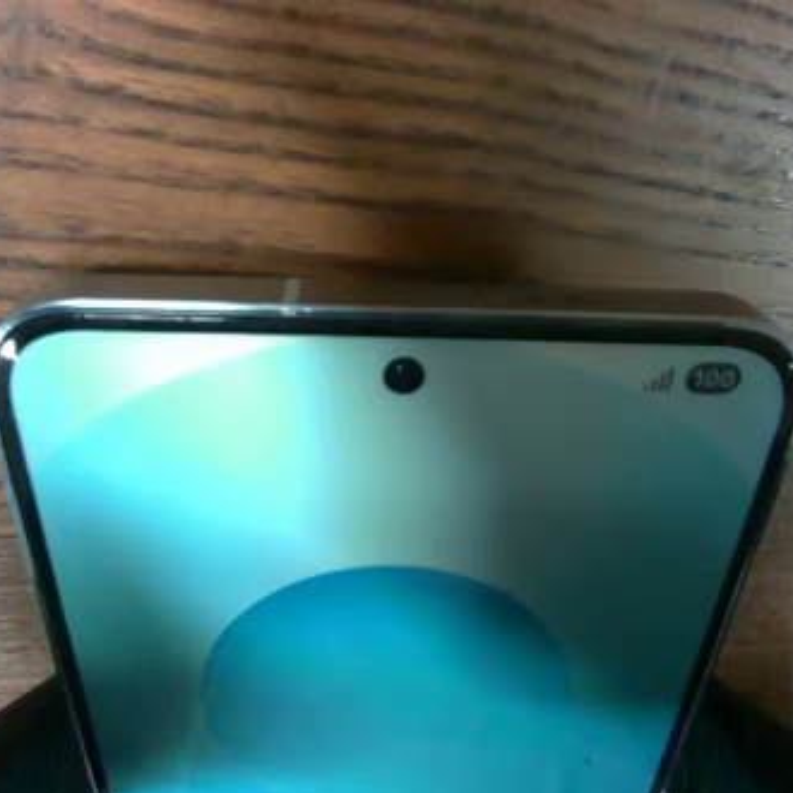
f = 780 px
In the end effector's own frame, reaching the phone at pixel (395,515) takes a move of 0.1 cm right, 3.4 cm up and 1.0 cm back.
